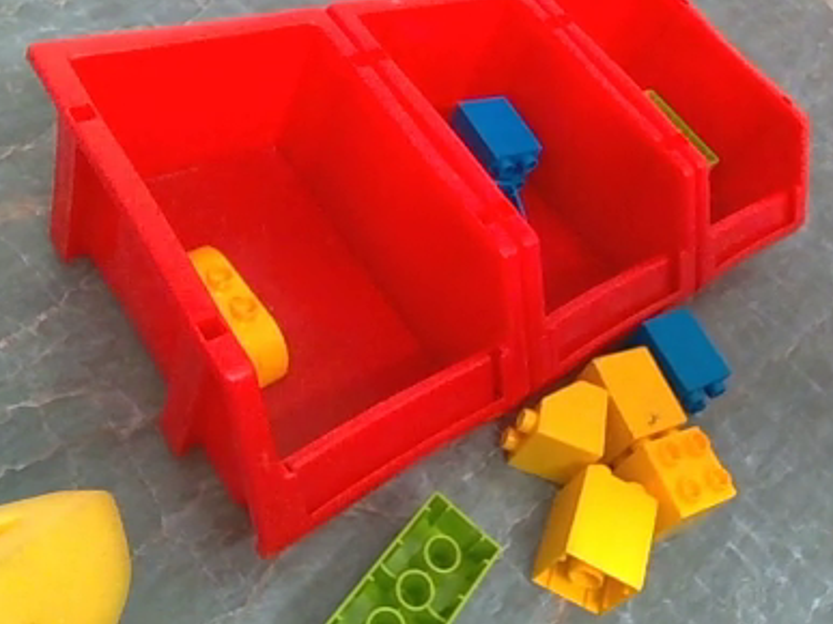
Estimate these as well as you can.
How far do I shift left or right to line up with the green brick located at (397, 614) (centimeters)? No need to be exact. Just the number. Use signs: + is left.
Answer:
+4
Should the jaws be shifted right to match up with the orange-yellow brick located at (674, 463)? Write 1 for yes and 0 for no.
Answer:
1
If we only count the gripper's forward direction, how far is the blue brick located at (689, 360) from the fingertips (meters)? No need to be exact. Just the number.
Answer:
0.25
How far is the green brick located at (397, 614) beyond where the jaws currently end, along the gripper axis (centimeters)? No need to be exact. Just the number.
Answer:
12
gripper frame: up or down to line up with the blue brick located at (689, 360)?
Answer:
down
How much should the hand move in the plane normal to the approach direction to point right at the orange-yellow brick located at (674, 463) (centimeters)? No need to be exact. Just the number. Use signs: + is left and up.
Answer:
[-6, -16]
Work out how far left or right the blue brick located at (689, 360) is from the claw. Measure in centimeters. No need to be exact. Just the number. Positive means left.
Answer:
-7
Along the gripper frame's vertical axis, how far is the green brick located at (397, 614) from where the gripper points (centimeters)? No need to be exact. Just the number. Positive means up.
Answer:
-16
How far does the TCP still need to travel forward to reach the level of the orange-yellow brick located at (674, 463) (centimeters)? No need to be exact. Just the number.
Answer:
19
